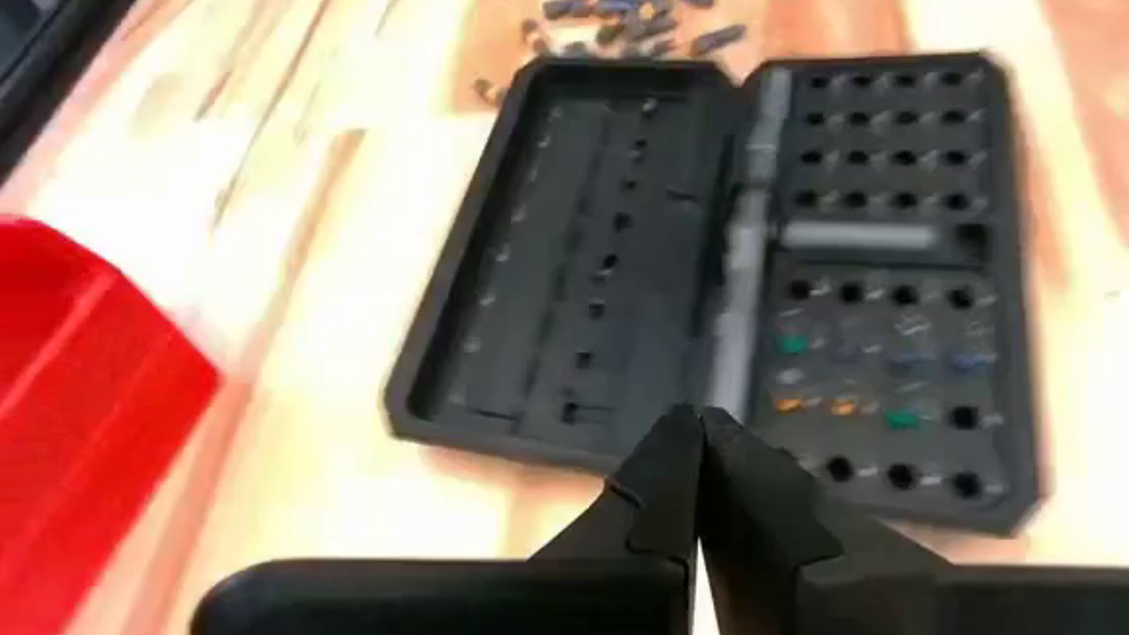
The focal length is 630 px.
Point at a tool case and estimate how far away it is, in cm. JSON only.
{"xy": [730, 248], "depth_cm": 20.8}
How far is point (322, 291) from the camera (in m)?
0.25
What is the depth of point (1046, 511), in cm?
16.7
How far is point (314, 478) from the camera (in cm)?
21.0
